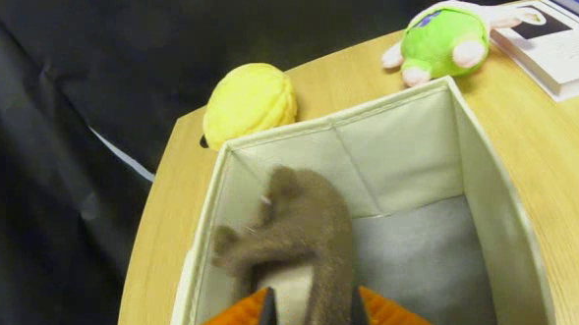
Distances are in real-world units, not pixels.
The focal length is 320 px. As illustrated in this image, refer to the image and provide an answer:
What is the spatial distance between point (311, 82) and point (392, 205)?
14.40 inches

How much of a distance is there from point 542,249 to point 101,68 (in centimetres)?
101.4

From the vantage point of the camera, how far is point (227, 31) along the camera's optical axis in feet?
2.243

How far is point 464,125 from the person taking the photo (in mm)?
196

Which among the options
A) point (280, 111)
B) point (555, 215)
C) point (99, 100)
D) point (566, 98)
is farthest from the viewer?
point (99, 100)

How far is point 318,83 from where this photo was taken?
581 millimetres

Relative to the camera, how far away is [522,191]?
26.8 centimetres

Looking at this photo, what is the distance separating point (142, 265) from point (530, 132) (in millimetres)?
622

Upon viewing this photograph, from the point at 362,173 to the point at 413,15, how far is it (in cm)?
55.4

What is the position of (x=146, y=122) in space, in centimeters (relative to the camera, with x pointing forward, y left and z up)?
(91.4, 43.7, 13.9)

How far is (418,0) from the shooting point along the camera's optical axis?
582 mm

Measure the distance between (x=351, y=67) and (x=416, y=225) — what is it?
1.276 ft

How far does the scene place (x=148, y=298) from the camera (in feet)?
1.395

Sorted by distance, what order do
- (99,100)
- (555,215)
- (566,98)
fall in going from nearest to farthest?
1. (555,215)
2. (566,98)
3. (99,100)

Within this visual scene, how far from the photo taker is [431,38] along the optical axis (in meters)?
0.360

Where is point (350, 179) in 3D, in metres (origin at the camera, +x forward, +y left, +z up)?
(0.284, -0.054, -0.017)

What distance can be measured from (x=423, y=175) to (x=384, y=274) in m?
0.115

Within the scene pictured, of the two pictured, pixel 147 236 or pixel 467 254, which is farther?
pixel 147 236

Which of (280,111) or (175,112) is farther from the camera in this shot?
(175,112)

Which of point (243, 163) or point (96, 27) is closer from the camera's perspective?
point (243, 163)

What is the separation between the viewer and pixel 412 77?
0.400m

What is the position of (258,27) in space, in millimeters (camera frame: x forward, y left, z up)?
(670, 76, 351)

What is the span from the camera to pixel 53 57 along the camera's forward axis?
717 millimetres
